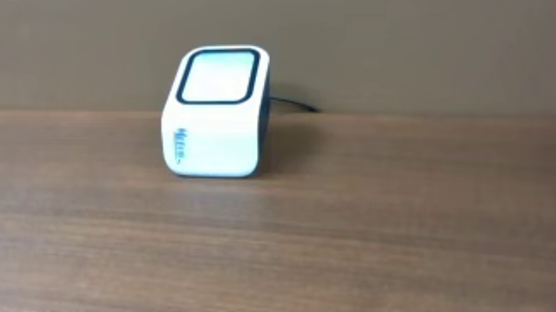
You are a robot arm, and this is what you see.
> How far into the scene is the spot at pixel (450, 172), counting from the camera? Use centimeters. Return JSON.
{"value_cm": 50.8}
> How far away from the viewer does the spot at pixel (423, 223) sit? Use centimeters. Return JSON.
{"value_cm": 44.1}
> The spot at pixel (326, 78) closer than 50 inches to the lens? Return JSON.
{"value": true}
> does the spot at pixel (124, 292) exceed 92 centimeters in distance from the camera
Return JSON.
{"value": false}
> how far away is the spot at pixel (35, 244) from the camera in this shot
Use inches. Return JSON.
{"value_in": 17.1}
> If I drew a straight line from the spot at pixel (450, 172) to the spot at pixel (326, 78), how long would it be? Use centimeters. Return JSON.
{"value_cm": 18.2}
